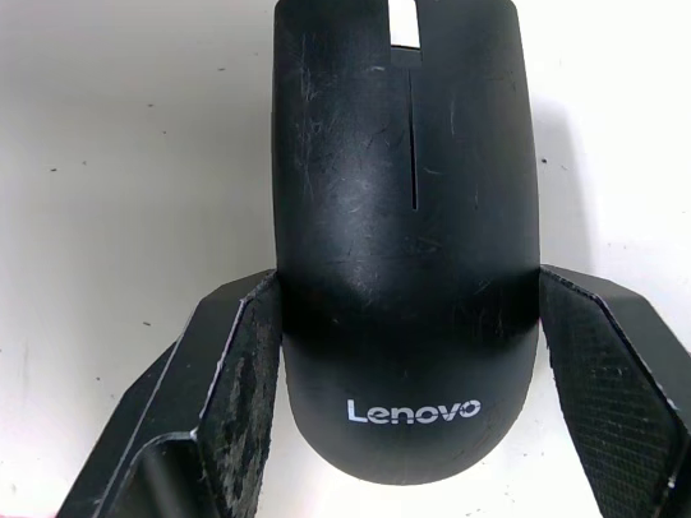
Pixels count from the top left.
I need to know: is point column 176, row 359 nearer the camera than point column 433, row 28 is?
Yes
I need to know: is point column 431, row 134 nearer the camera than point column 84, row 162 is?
Yes
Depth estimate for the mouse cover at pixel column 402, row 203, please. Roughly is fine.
Roughly 88 mm
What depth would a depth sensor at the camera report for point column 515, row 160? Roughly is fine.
Roughly 97 mm
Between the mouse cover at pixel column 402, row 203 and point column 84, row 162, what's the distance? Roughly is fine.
Roughly 100 mm
